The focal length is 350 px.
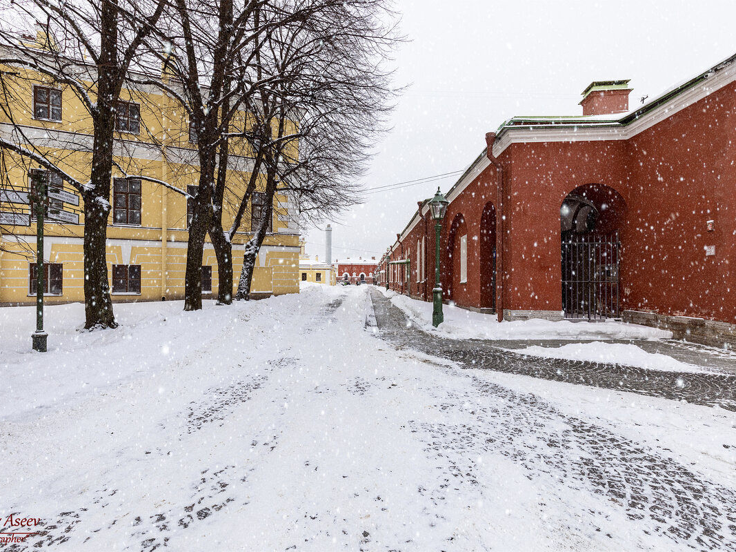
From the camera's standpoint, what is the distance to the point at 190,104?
8526 millimetres

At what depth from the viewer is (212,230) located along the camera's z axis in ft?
40.4

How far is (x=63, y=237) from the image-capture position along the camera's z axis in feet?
53.9

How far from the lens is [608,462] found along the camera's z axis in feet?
9.51

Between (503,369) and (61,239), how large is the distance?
66.5ft

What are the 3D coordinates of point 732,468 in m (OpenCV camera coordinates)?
(2.94, 1.56, 2.89)

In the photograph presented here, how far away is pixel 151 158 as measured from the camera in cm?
1766

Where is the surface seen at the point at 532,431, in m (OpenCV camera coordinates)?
(1.62, 1.54, 3.48)

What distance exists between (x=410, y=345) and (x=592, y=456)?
518 centimetres

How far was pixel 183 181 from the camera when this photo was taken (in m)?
18.7

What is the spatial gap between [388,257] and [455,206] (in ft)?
125

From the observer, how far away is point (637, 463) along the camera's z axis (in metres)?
2.91

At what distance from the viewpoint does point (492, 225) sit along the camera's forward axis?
1435 cm

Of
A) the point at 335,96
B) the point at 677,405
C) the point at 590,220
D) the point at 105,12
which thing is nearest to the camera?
the point at 677,405

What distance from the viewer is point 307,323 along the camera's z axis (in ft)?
38.1

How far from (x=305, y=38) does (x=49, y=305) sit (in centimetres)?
1626

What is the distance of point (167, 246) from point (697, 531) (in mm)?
20997

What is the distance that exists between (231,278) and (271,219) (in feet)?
30.6

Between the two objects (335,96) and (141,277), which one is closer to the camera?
(335,96)

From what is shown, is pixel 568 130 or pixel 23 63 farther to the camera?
pixel 568 130

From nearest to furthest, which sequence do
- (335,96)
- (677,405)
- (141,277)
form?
1. (677,405)
2. (335,96)
3. (141,277)

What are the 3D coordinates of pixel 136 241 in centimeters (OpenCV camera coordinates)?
(-1206, -177, 1783)

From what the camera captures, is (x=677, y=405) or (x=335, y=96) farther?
(x=335, y=96)
